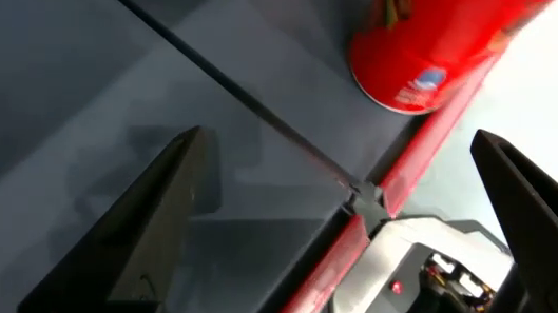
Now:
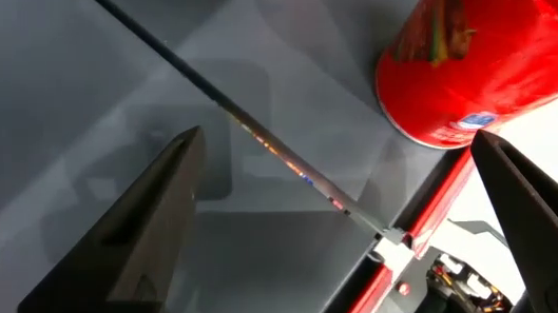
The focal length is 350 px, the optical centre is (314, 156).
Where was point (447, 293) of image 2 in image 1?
[440, 292]
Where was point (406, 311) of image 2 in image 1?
[400, 309]
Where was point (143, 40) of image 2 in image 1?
[145, 22]
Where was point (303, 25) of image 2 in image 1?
[285, 10]
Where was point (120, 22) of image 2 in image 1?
[124, 6]
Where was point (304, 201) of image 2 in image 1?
[285, 158]
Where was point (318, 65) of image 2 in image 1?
[298, 44]
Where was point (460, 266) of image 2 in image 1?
[452, 265]
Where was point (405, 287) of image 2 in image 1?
[398, 286]
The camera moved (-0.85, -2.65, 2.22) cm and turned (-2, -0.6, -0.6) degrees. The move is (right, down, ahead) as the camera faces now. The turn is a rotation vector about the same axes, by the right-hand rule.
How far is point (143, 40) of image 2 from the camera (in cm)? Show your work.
Match in image 1: (145, 22)
Lens distortion: small
With the camera's turn undone = (145, 22) rotated by (2, 0.6, 0.6) degrees = (149, 7)
Parallax in y = 7 - 40 = -33 px
Pixels from centre = 7 - 156 = -149 px
Depth = (focal length × move down - pixels from centre × move ahead) / parallax = (350 × (-2.65) - (-149) × 2.22) / (-33) = (-927.5 - (-330.78)) / (-33) = -596.72 / (-33) = 18.1 cm
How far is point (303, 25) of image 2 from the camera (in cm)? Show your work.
Match in image 1: (285, 10)
Lens distortion: small
With the camera's turn undone = (285, 10) rotated by (2, 0.6, 0.6) degrees = (290, -5)
Parallax in y = -5 - 25 = -30 px
Pixels from centre = -5 - 156 = -161 px
Depth = (focal length × move down - pixels from centre × move ahead) / parallax = (350 × (-2.65) - (-161) × 2.22) / (-30) = (-927.5 - (-357.42)) / (-30) = -570.08 / (-30) = 19.0 cm
